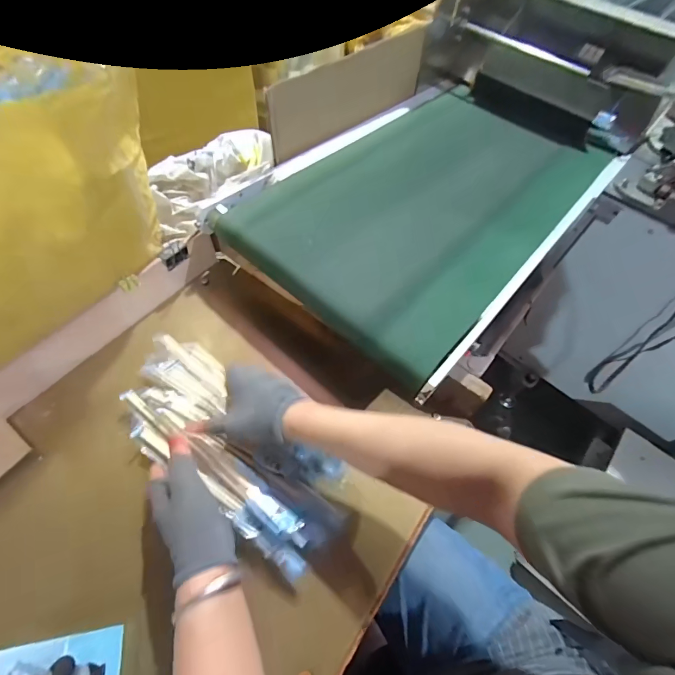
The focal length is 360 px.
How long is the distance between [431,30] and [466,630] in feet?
3.155

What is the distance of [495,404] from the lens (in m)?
1.078

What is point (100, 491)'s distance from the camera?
1.483ft

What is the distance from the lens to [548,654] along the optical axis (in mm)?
372

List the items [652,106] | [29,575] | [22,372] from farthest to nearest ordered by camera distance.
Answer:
[652,106], [22,372], [29,575]

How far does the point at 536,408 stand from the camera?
1056 millimetres

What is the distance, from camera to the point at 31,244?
1.181ft

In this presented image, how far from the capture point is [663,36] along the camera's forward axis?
26.09 inches

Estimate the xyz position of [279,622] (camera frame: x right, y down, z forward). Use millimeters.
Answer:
(-62, 304, 387)

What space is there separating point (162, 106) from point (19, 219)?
4.044ft

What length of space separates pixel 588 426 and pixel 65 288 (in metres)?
1.191

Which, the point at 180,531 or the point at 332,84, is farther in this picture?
the point at 332,84

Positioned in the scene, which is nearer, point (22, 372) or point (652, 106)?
point (22, 372)

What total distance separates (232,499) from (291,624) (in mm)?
144

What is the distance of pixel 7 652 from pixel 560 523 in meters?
0.500

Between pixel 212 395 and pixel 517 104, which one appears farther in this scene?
pixel 517 104

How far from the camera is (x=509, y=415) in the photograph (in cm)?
106.1

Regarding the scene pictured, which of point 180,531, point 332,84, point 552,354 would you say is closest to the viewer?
point 180,531

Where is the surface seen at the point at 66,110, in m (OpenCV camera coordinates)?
(-0.238, -0.200, 0.319)

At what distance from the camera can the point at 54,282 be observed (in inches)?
16.50

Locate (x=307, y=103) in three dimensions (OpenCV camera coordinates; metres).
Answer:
(-0.047, -0.375, 0.581)

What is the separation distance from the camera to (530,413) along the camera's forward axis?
42.09 inches

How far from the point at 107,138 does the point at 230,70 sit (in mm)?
1188
